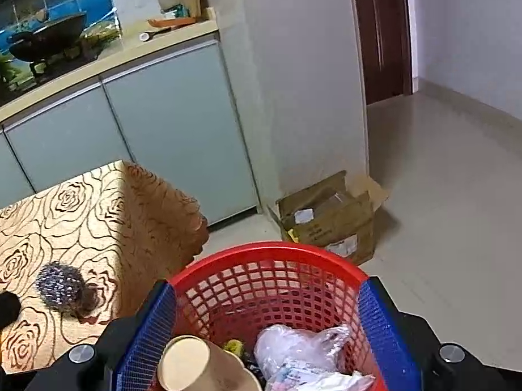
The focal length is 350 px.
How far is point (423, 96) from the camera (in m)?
2.07
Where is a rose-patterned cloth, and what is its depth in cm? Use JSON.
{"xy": [114, 222], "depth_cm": 38.7}
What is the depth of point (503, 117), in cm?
159.0
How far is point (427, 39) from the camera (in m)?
1.89
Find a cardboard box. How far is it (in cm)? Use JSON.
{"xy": [331, 214], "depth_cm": 97.6}
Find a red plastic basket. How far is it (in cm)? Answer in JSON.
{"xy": [246, 288], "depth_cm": 33.8}
